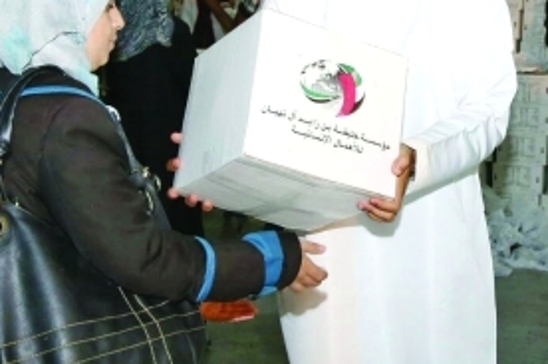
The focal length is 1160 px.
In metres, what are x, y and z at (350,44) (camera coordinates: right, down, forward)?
(0.13, -0.23, 1.92)

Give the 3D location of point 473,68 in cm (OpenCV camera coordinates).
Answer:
(42, -24, 240)

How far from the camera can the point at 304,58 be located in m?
1.86

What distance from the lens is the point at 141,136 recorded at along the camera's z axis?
16.7 ft

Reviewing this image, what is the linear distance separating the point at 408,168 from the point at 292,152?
285mm

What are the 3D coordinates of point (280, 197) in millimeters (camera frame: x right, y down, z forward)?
(12, 26, 1972)

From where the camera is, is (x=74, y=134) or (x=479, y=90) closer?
(x=74, y=134)

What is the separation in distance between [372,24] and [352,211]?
581 mm

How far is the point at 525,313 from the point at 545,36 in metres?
1.73

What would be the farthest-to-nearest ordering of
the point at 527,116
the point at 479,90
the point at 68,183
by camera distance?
the point at 527,116 → the point at 479,90 → the point at 68,183

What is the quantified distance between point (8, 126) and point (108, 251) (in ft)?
0.76

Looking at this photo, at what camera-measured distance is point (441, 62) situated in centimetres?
241

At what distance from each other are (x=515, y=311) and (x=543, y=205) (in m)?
1.18

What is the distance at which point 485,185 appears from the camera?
250 inches

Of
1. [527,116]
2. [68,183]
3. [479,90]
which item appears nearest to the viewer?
[68,183]

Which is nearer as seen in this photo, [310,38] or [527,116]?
[310,38]

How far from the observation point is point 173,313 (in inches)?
71.4

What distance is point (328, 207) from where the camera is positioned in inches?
79.1

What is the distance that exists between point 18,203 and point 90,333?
21 centimetres

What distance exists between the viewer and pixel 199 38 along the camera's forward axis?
803 centimetres

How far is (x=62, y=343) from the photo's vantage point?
1.67m

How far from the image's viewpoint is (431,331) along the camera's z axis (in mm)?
2423
